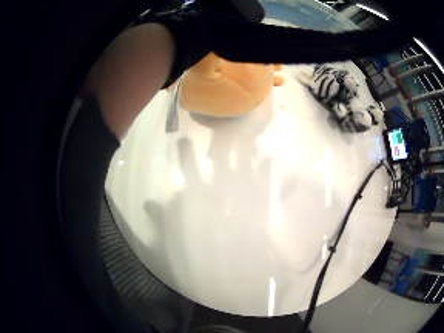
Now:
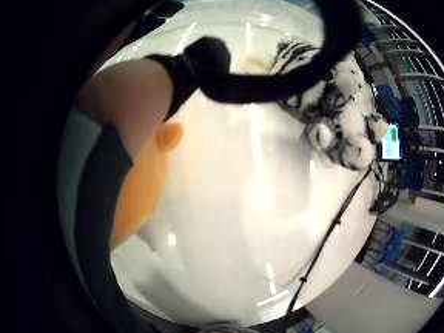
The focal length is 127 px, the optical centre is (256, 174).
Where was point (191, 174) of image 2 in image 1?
[260, 127]
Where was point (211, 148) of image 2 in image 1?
[275, 116]
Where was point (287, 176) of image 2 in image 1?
[322, 142]
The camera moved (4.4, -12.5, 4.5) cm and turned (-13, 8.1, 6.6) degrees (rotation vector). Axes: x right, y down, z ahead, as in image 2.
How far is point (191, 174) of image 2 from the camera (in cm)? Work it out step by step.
Match in image 1: (260, 127)
Lens distortion: too large to triangulate
Depth ≈ 13.8 cm
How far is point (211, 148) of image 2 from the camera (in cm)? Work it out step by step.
Match in image 1: (275, 116)
Lens distortion: too large to triangulate
Depth ≈ 14.4 cm
